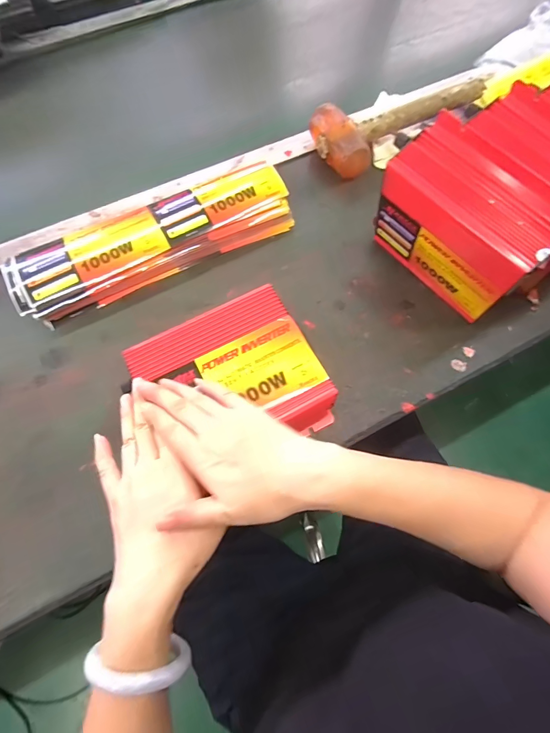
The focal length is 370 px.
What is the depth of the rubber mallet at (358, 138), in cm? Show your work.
Opposite edges: (309, 127), (481, 95)
Actual span ≈ 26.2 cm
Apparent span = √((481 - 309)² + (127 - 95)²) = 175 px
Distance = focal length · actual span / apparent span = 370 · 26.2 / 175 = 55.4 cm
